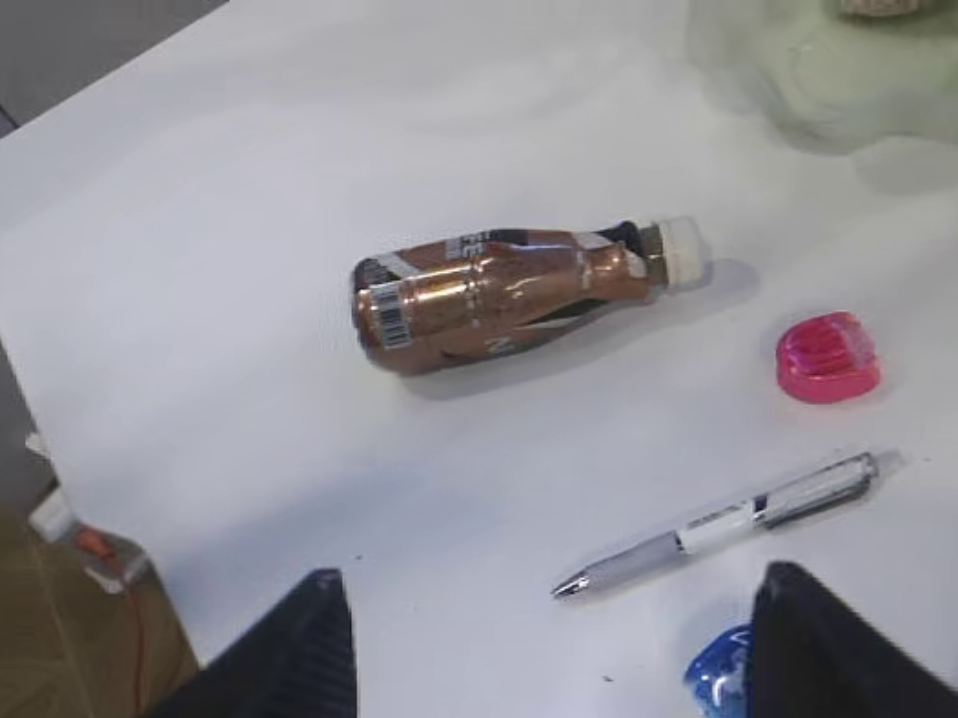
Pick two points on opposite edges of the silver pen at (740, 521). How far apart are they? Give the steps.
Physical span ≈ 13.9 cm
Endpoints: (552, 594), (879, 469)
Apparent span = √((879 - 552)² + (594 - 469)²) = 350 px
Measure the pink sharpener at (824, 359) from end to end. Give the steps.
Physical span ≈ 4.0 cm
Endpoints: (778, 373), (872, 346)
Apparent span = √((872 - 778)² + (373 - 346)²) = 98 px
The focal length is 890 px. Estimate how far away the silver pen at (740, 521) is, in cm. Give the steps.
Depth = focal length × physical span / apparent span = 890 × 13.9 / 350 = 35.3 cm
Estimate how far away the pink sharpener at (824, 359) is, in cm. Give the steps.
Depth = focal length × physical span / apparent span = 890 × 4.0 / 98 = 36.3 cm
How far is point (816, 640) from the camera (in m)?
0.09
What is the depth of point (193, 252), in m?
0.57
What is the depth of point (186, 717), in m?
0.08
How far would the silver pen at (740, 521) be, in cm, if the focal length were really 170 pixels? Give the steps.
Depth = focal length × physical span / apparent span = 170 × 13.9 / 350 = 6.8 cm
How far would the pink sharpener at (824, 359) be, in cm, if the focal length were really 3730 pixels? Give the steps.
Depth = focal length × physical span / apparent span = 3730 × 4.0 / 98 = 152.2 cm
